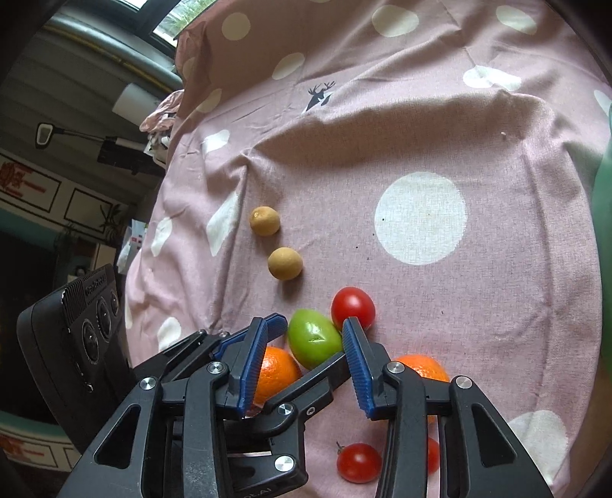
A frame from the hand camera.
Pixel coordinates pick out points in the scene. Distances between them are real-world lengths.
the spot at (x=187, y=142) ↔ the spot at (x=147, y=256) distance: 9.5 inches
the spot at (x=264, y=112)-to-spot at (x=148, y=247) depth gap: 3.0 inches
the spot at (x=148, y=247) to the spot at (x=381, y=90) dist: 16.5 inches
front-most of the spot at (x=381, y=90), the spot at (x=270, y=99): the spot at (x=381, y=90)
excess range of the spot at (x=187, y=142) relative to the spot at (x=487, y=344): 11.5 inches
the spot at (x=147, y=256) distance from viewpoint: 13.9 inches
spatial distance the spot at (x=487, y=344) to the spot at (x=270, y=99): 14.8 inches
